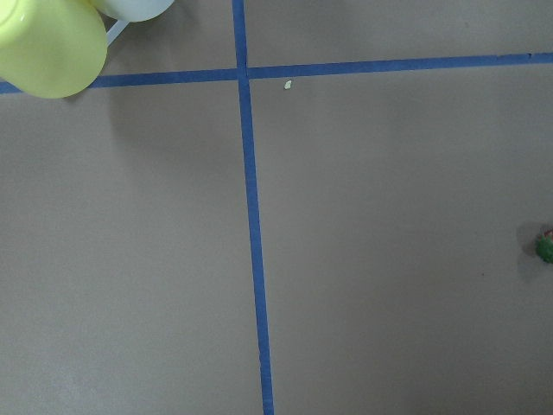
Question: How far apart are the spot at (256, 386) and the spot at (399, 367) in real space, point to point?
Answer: 5.4 inches

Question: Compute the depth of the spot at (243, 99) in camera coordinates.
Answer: 14.0 inches

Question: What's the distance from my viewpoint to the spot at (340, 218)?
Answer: 14.5 inches

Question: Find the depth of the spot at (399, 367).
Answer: 15.1 inches

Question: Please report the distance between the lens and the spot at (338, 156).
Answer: 14.4 inches

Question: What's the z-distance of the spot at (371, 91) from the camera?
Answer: 14.3 inches

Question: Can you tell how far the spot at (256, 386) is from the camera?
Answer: 14.8 inches

